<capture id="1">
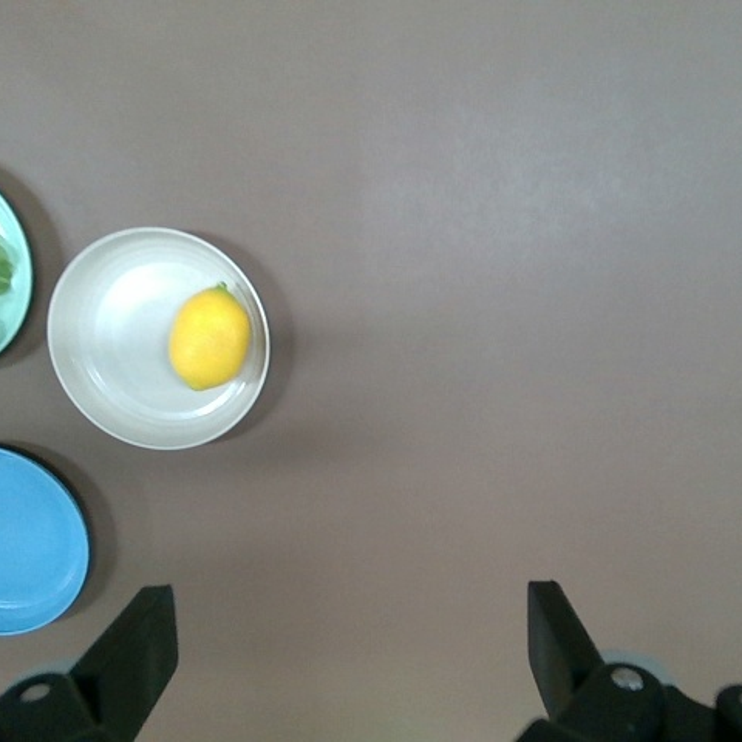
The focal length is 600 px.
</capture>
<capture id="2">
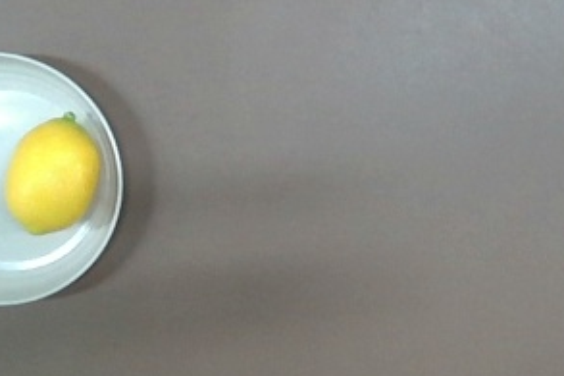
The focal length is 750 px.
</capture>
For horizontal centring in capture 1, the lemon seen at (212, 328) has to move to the right.
